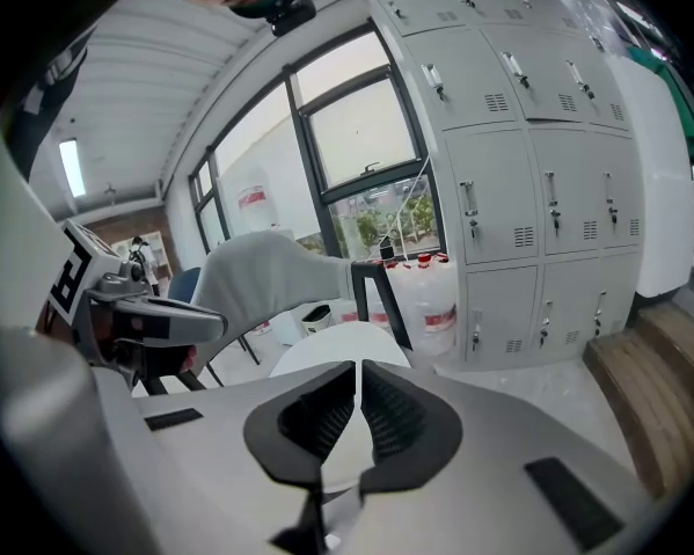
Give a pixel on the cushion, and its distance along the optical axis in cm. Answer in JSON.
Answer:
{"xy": [338, 350], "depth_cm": 46.1}

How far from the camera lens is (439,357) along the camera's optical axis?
2.767ft

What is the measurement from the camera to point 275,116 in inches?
56.41

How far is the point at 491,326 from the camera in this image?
1.843 ft

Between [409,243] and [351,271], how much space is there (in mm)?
1111

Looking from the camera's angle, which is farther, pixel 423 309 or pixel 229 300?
pixel 423 309

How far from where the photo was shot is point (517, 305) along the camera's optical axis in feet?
1.613

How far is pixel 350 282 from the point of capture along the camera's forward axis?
18.86 inches

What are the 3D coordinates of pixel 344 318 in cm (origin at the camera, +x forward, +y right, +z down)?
(113.2, -1.6, 26.5)

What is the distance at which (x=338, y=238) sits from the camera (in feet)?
5.495

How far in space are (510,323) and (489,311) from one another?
11.5 centimetres

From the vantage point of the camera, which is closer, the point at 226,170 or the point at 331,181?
the point at 331,181

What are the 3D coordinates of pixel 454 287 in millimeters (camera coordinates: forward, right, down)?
(784, 533, 54)

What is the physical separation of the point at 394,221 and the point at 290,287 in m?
1.132

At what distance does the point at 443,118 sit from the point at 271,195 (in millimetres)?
1163

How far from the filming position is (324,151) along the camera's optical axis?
1.368 metres

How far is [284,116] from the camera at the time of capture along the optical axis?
54.72 inches

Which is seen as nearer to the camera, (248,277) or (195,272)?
(248,277)
